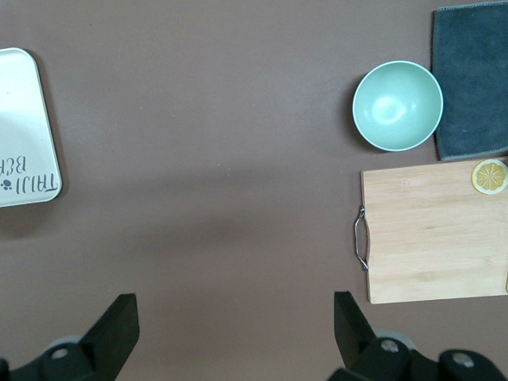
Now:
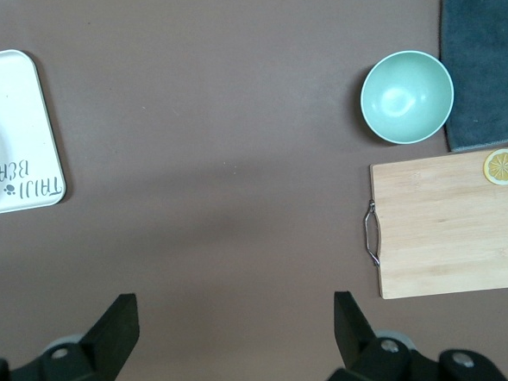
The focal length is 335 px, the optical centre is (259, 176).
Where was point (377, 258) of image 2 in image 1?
[366, 263]
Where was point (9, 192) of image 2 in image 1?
[5, 187]
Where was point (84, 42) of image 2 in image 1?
[85, 43]
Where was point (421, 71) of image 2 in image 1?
[412, 81]
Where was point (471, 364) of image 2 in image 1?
on the gripper
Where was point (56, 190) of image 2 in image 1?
[52, 187]
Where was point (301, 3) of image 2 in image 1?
[297, 11]
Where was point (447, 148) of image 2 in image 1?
[436, 157]
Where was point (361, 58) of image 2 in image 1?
[355, 66]
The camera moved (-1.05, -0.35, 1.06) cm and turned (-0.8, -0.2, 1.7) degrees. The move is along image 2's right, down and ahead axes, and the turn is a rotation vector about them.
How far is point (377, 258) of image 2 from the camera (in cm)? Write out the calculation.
Match in image 1: (366, 263)
Lens distortion: small
Without the rotation = (366, 263) rotated by (0.8, 0.2, -1.7) degrees = (369, 255)
Parallax in x = 369 - 377 = -8 px, too small to triangulate
Depth by eye ≈ 57.0 cm
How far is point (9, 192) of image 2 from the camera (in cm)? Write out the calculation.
Match in image 1: (5, 187)
Lens distortion: small
Without the rotation = (5, 187) rotated by (0.8, 0.2, -1.7) degrees = (7, 190)
Parallax in x = 7 - 9 = -2 px, too small to triangulate
Depth by eye ≈ 59.0 cm
